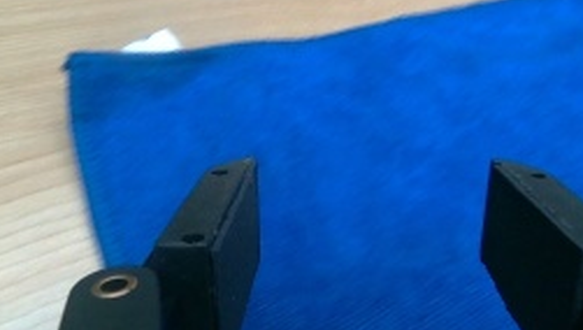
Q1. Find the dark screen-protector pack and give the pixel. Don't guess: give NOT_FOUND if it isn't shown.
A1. NOT_FOUND

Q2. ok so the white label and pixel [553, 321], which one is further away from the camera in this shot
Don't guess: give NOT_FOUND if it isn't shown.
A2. the white label

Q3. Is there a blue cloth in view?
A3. yes

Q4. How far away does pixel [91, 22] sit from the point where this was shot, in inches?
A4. roughly 9.0 inches

